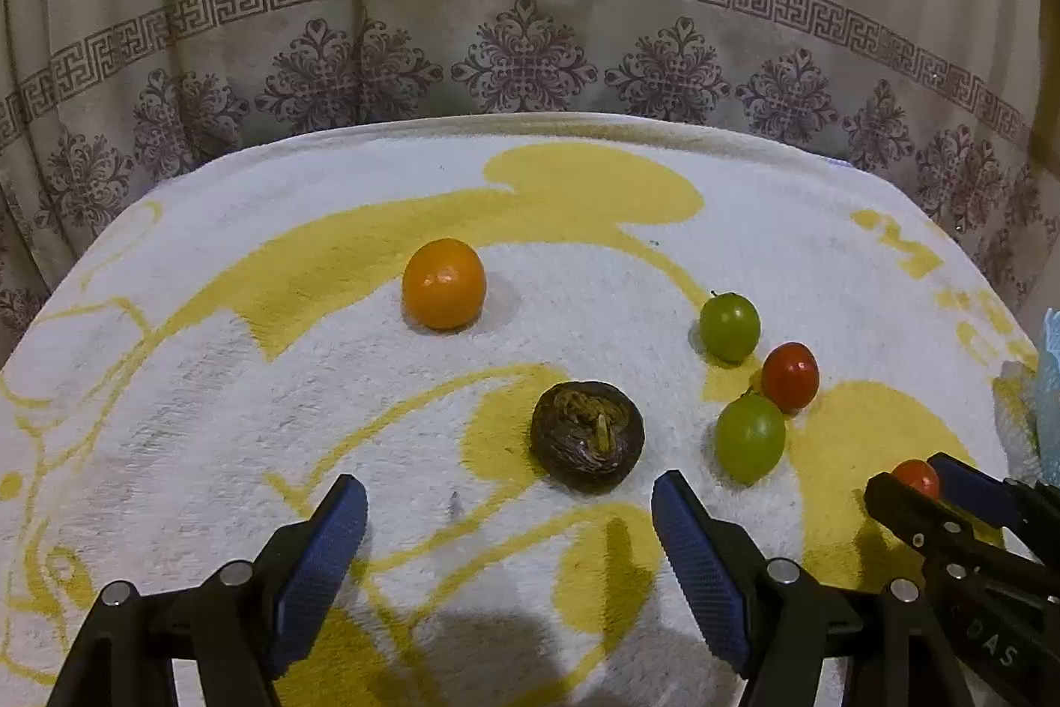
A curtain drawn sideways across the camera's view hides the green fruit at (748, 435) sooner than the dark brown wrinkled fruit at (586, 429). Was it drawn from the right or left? right
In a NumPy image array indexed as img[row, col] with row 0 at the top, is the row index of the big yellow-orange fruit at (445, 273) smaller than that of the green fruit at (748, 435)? yes
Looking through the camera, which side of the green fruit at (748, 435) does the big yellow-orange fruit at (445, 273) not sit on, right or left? right
